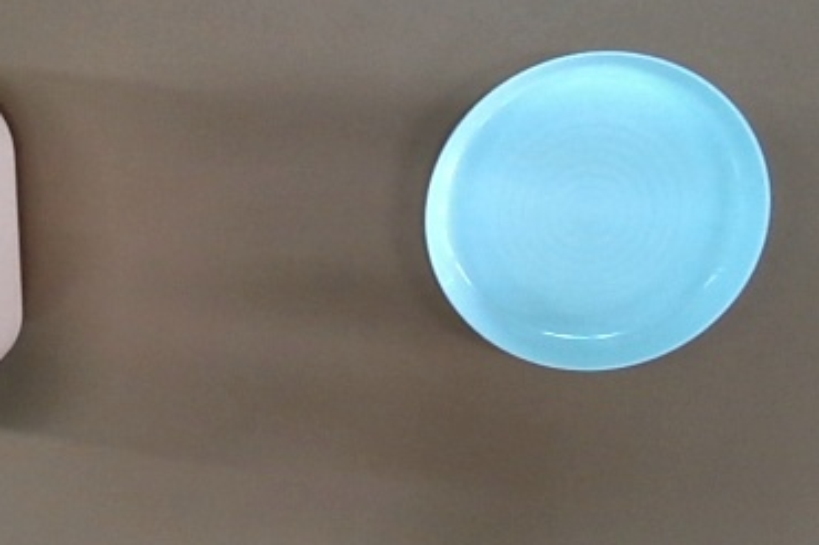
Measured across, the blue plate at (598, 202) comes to 0.182 m.
